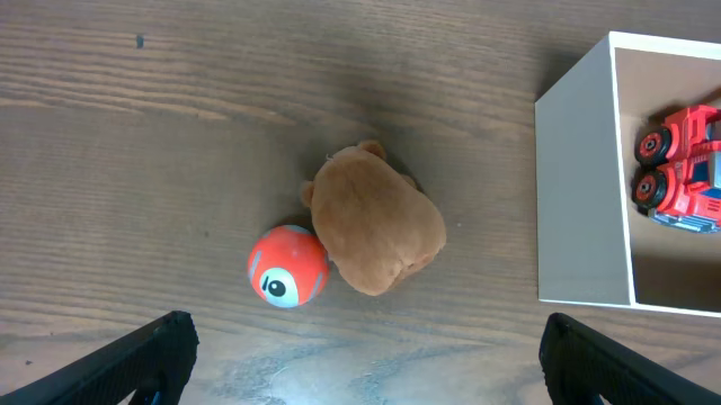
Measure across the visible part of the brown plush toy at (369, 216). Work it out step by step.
Real span ≈ 7.2 cm
Endpoints: (326, 245), (415, 186)
Span in the image = √((415 − 326)² + (245 − 186)²) = 107 px
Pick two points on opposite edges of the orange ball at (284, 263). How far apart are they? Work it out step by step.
Real span ≈ 5.6 cm
Endpoints: (260, 239), (316, 295)
Span in the image = √((316 − 260)² + (295 − 239)²) = 79 px
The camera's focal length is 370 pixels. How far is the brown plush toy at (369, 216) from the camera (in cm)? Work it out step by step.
Distance from the camera = focal length × real span / span in the image = 370 × 7.2 / 107 = 24.9 cm
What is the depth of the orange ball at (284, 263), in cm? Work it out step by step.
Distance from the camera = focal length × real span / span in the image = 370 × 5.6 / 79 = 26.2 cm
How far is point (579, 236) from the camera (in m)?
0.258
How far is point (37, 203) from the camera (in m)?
0.299
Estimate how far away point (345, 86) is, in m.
0.341
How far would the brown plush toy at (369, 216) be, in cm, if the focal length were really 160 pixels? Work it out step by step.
Distance from the camera = focal length × real span / span in the image = 160 × 7.2 / 107 = 10.8 cm
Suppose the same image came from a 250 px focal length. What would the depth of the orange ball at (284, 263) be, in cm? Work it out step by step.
Distance from the camera = focal length × real span / span in the image = 250 × 5.6 / 79 = 17.7 cm
